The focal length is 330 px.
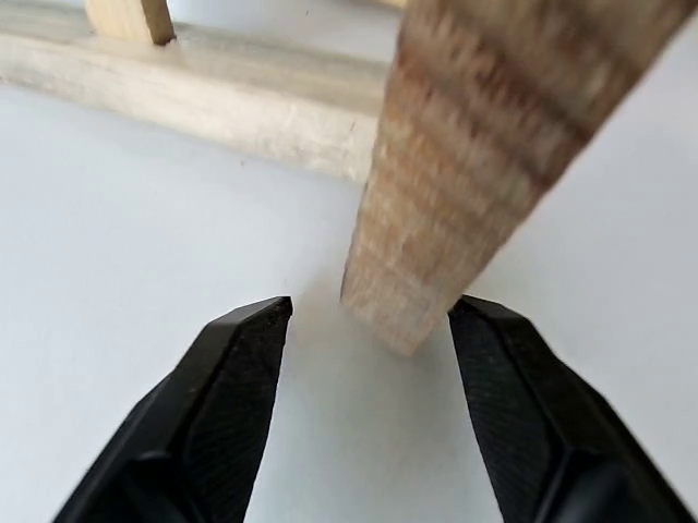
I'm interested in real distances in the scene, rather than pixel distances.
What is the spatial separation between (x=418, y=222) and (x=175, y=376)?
0.05 metres

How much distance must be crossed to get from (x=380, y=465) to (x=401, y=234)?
58mm

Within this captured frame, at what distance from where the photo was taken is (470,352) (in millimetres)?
74

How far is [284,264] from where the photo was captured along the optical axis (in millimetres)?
113

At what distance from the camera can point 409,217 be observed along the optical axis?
0.211 feet

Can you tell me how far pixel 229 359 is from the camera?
63 millimetres

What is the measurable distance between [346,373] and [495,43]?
81 millimetres

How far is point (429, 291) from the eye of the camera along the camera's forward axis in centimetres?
7.5

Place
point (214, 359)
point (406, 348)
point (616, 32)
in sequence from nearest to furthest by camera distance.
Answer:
1. point (616, 32)
2. point (214, 359)
3. point (406, 348)

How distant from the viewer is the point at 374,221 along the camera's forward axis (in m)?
0.07

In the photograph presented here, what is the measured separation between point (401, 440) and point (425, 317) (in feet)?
0.11

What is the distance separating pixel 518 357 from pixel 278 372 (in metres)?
0.05

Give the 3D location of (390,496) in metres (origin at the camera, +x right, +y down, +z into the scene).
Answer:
(0.008, 0.051, 0.079)

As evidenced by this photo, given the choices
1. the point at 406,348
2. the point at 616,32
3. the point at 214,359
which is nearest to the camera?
the point at 616,32

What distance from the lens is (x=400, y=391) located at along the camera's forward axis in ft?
0.31

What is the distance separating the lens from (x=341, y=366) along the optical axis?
96 millimetres

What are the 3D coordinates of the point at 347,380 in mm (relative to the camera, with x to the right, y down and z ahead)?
(-3, 28, 94)

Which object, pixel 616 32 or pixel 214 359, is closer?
pixel 616 32

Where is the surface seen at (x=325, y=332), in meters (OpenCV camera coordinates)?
(-0.010, 0.016, 0.102)

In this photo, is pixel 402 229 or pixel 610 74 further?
pixel 402 229

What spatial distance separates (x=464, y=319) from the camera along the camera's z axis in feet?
0.25
